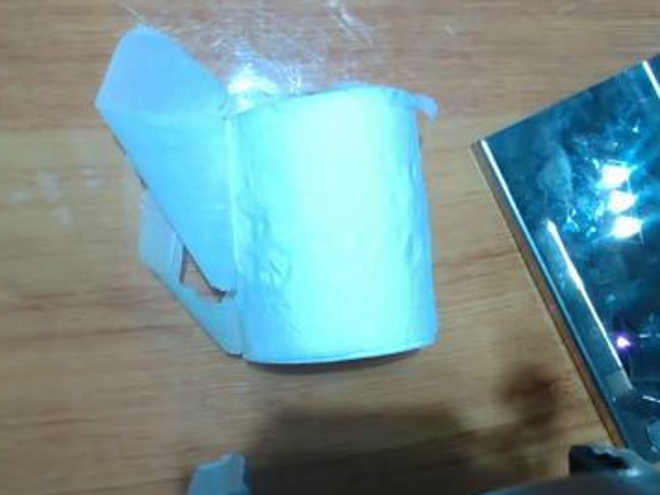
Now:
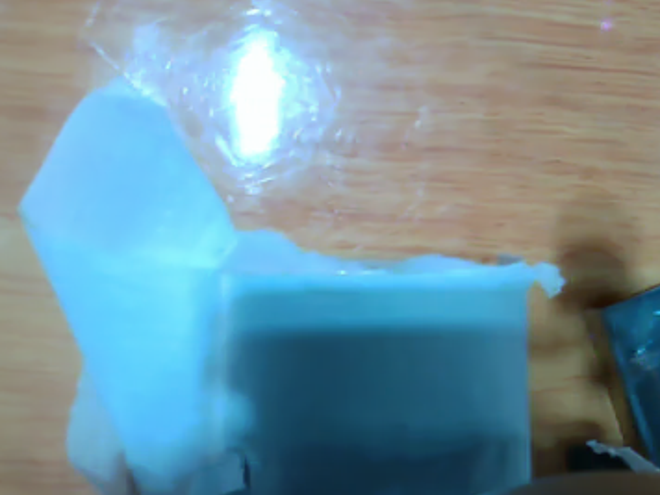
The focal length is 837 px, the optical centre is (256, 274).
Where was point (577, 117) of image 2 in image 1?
[450, 19]
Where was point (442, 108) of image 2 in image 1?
[360, 23]
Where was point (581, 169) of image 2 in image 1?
[457, 53]
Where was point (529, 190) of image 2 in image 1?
[424, 70]
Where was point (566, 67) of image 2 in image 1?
out of view
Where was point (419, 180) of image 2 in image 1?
[351, 73]
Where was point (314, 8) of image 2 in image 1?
out of view
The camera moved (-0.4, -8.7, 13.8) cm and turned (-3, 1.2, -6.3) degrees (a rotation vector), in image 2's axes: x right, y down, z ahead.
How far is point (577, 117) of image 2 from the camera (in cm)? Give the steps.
Match in image 1: (450, 19)
Lens distortion: small
Corrected for the turn = (450, 19) rotated by (3, -1.2, 6.3) degrees = (464, -6)
Parallax in y = -6 − 117 = -123 px
Pixels from centre = -6 − 274 = -280 px
Depth = (focal length × move down − pixels from centre × move ahead) / parallax = (837 × (-8.7) − (-280) × 13.8) / (-123) = (-7281.9 − (-3864)) / (-123) = -3417.9 / (-123) = 27.8 cm
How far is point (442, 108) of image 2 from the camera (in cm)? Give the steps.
Match in image 1: (360, 23)
Lens distortion: small
Corrected for the turn = (360, 23) rotated by (3, -1.2, 6.3) degrees = (374, -12)
Parallax in y = -12 − 108 = -120 px
Pixels from centre = -12 − 274 = -286 px
Depth = (focal length × move down − pixels from centre × move ahead) / parallax = (837 × (-8.7) − (-286) × 13.8) / (-120) = (-7281.9 − (-3946.8)) / (-120) = -3335.1 / (-120) = 27.8 cm
